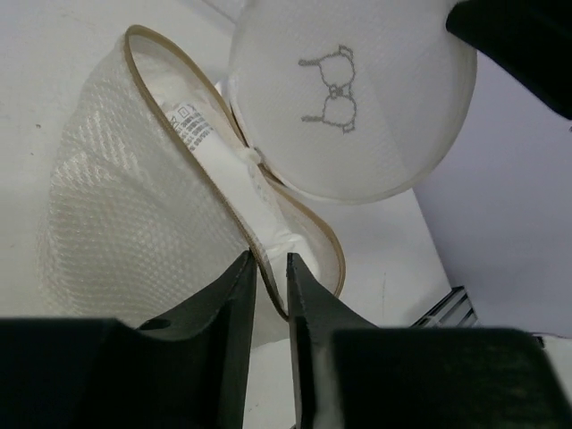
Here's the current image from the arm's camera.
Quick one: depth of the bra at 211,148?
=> 6.7 in
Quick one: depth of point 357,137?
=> 9.5 in
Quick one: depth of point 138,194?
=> 6.3 in
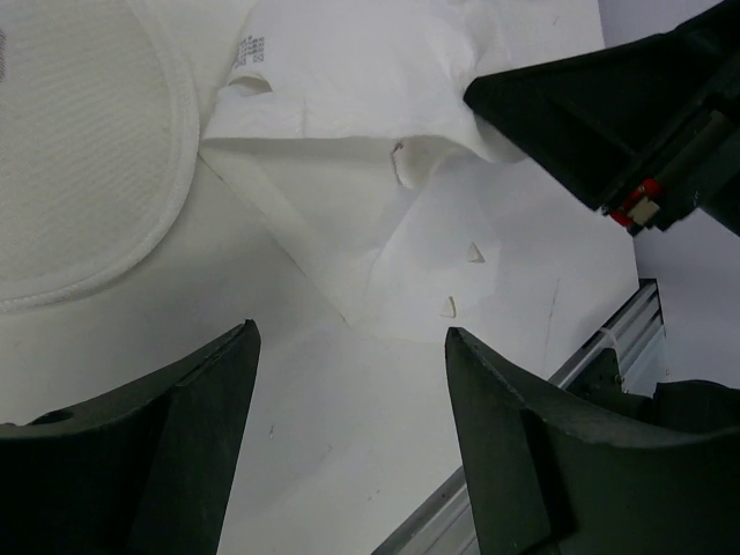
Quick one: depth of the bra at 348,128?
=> 8.0 in
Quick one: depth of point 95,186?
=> 7.2 in
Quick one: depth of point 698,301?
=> 23.4 in
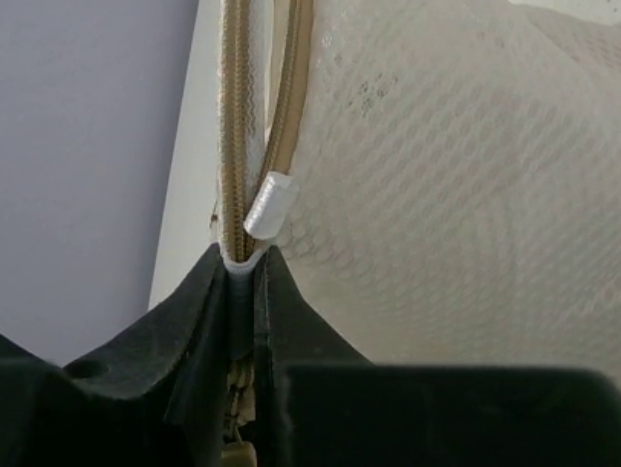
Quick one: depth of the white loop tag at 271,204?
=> 4.8 in
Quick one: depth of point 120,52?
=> 30.6 in
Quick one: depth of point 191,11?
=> 32.4 in
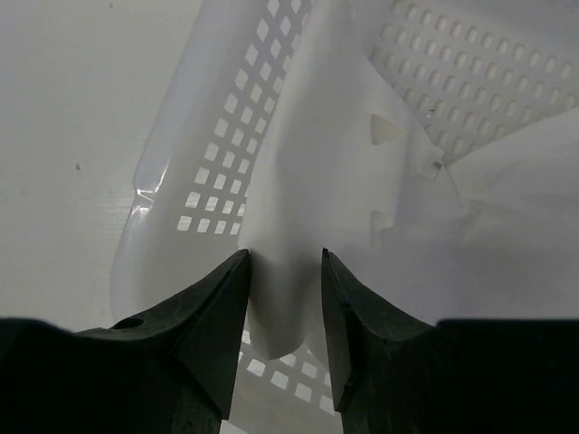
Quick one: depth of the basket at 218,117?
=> 9.0 in
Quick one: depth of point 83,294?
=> 9.5 in
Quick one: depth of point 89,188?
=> 9.5 in
